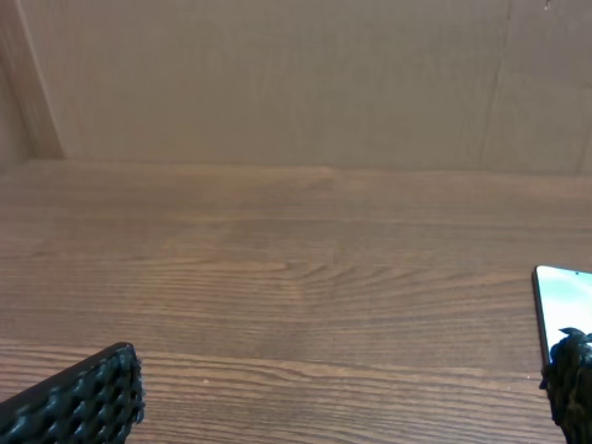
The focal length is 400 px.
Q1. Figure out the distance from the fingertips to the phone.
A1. 13.1 inches

